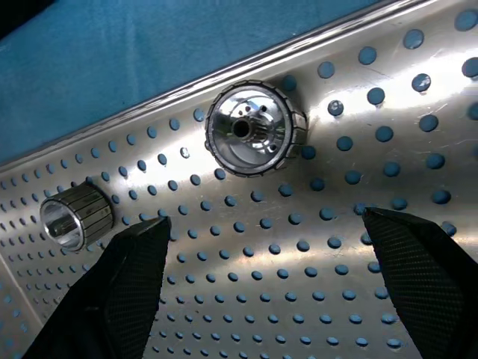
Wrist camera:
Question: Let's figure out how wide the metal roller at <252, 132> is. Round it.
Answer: About 0.05 m across.

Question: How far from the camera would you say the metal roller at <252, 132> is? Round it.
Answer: Close to 0.14 m.

